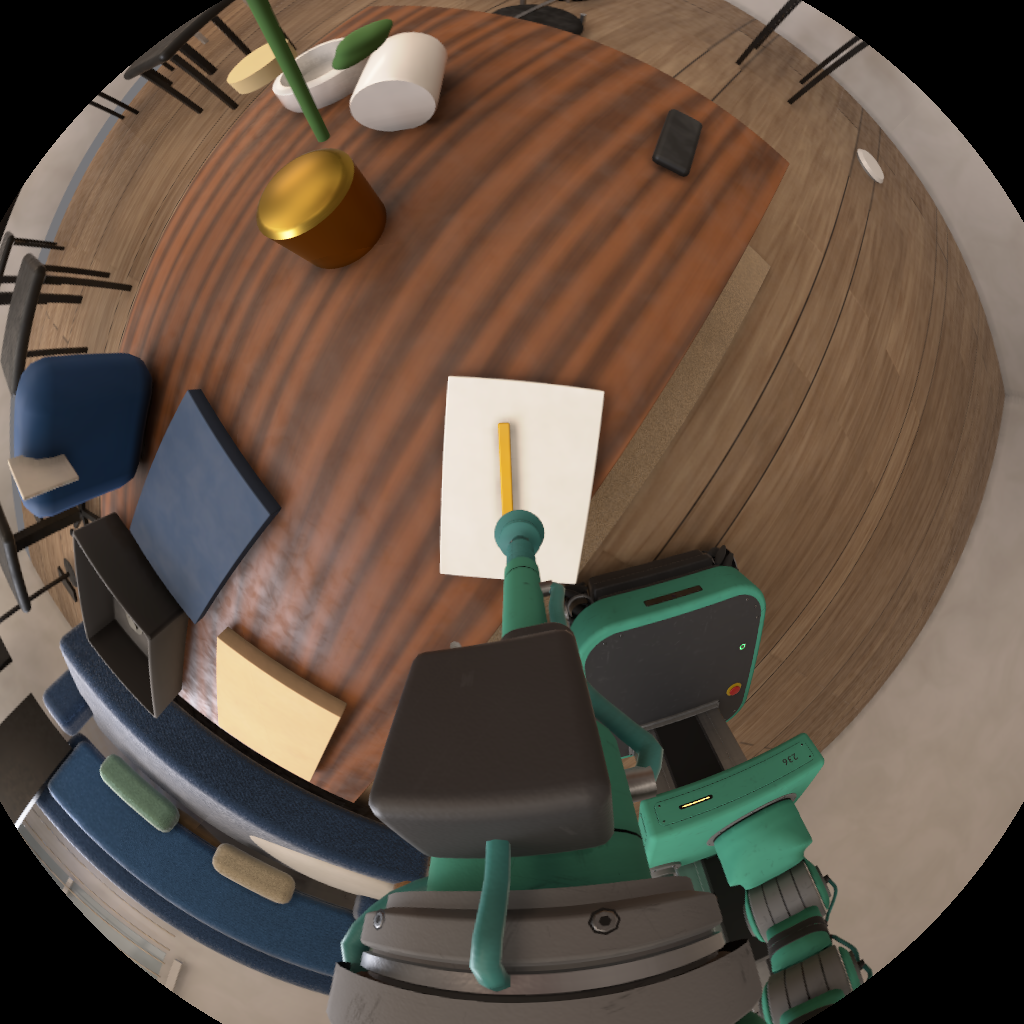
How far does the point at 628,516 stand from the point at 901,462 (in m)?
1.343

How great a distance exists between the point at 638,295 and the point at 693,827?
2.233 ft

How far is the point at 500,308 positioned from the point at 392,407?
0.508 feet

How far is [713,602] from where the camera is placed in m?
0.666

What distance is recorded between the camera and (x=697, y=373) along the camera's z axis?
2.471ft

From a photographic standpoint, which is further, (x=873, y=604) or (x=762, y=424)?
(x=873, y=604)

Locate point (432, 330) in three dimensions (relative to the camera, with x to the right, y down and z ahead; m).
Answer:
(-0.083, -0.189, 0.330)

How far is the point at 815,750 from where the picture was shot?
316 millimetres

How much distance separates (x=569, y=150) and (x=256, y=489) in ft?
1.839

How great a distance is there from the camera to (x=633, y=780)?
59mm

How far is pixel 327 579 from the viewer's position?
0.418m

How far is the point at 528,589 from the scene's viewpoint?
0.477 feet

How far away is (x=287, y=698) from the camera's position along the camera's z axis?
45.1 centimetres

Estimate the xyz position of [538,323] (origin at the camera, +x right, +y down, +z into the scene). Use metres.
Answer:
(0.027, -0.194, 0.329)

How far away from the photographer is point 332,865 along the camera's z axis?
866 millimetres

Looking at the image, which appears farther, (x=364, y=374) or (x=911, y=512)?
(x=911, y=512)

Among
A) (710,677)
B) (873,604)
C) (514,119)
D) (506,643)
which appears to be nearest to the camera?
(506,643)

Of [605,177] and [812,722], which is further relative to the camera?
[812,722]

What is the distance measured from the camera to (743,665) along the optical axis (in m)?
0.731

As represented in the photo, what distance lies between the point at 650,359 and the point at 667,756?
0.867 metres

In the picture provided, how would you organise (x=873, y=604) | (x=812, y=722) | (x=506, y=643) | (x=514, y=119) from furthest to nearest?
(x=812, y=722) → (x=873, y=604) → (x=514, y=119) → (x=506, y=643)

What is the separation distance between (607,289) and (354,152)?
37.4cm

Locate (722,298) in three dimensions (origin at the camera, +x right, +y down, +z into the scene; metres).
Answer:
(0.544, -0.552, 0.687)
